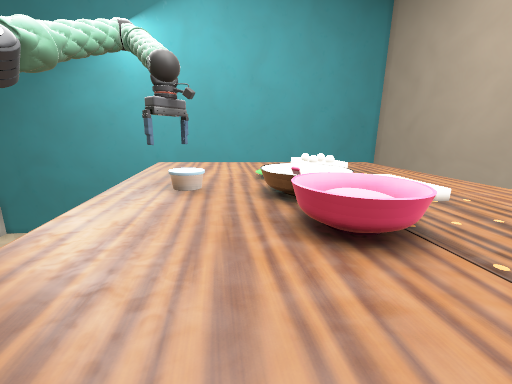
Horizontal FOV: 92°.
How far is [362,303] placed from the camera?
248 millimetres

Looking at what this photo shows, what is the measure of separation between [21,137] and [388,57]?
3.348 metres

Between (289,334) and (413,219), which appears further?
(413,219)

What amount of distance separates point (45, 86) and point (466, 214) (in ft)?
9.019

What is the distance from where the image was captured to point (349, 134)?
251.8 cm

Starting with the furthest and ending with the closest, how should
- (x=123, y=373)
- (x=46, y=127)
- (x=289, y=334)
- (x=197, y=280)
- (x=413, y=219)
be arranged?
1. (x=46, y=127)
2. (x=413, y=219)
3. (x=197, y=280)
4. (x=289, y=334)
5. (x=123, y=373)

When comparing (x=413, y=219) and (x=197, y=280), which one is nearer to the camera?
(x=197, y=280)

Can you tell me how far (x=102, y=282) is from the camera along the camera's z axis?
0.274 metres

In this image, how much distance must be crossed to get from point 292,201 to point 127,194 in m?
0.438

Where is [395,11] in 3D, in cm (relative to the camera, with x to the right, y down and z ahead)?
(129.0, -166.9, 227.8)

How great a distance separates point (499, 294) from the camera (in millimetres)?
267

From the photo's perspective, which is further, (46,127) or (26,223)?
(26,223)

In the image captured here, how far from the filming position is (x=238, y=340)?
0.201 metres

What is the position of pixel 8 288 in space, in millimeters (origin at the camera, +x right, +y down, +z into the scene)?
(-262, 102, 261)

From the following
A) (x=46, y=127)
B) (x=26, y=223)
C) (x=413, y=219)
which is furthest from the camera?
(x=26, y=223)

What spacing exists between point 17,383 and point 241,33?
2482 mm

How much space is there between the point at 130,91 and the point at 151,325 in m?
2.333

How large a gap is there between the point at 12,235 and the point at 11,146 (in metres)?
0.773

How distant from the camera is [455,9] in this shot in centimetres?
172.1

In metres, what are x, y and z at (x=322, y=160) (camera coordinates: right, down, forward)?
(0.329, -0.156, 1.221)

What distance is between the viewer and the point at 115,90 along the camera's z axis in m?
2.077

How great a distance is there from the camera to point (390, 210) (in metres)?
0.346

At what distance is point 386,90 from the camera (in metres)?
2.417
